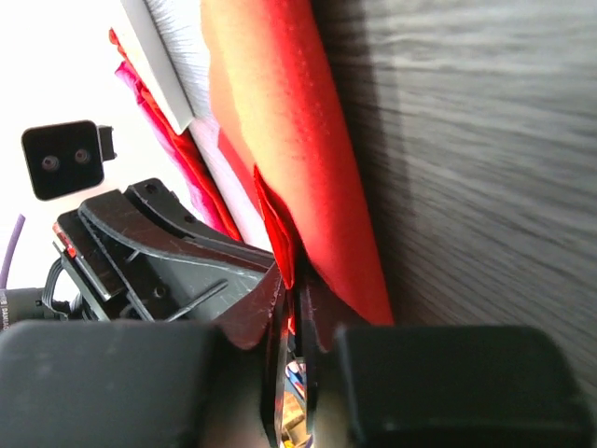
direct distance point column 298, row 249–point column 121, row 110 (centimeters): 57.7
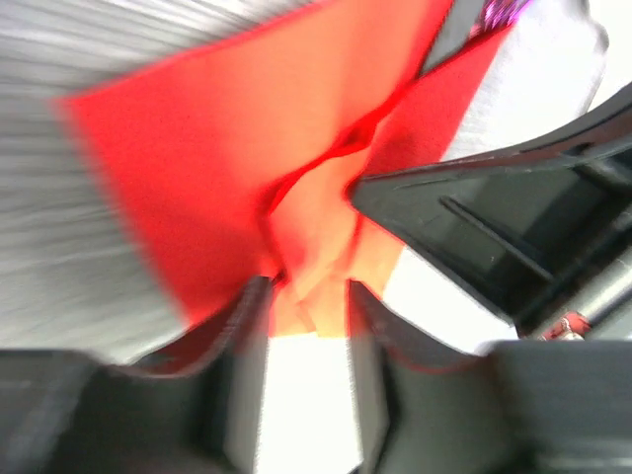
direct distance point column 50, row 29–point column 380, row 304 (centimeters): 10.0
